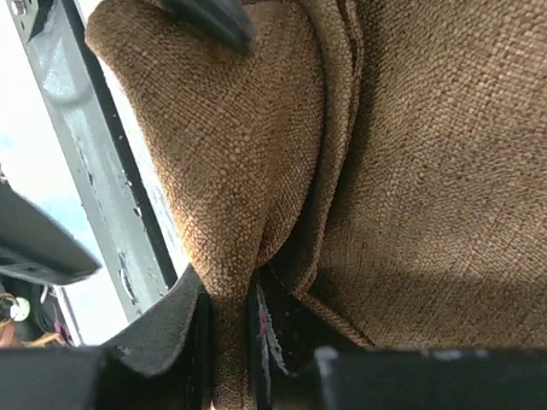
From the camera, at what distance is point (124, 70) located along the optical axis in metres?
0.096

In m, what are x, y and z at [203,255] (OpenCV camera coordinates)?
(-0.015, 0.011, 0.103)

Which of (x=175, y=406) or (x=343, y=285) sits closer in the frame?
(x=175, y=406)

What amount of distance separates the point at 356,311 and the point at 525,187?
0.200 ft

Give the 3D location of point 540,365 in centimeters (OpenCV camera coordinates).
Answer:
(1.9, 1.1, 3.5)

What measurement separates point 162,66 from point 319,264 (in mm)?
73

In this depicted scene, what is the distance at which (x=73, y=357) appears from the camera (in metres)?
0.033

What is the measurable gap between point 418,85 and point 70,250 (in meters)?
0.078

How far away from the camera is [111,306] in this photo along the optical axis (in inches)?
16.04

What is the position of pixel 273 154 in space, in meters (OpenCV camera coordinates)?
(0.000, -0.011, 0.105)

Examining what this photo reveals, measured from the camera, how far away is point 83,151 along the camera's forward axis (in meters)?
0.312

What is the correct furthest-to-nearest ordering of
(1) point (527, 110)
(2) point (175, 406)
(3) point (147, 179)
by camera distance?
1. (3) point (147, 179)
2. (1) point (527, 110)
3. (2) point (175, 406)

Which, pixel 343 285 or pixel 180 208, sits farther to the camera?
pixel 343 285

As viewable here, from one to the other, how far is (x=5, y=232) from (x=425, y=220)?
8.6 centimetres

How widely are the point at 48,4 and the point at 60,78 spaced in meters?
0.048

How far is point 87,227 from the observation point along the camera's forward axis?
380mm

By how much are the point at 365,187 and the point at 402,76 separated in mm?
28

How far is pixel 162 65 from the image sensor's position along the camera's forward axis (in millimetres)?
95

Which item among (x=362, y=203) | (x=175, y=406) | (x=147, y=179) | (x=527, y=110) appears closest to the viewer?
(x=175, y=406)

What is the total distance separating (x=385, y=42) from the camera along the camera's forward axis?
0.326ft

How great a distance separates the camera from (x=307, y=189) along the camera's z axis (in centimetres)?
11.8

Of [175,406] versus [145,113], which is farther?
[145,113]

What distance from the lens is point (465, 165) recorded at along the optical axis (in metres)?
0.096
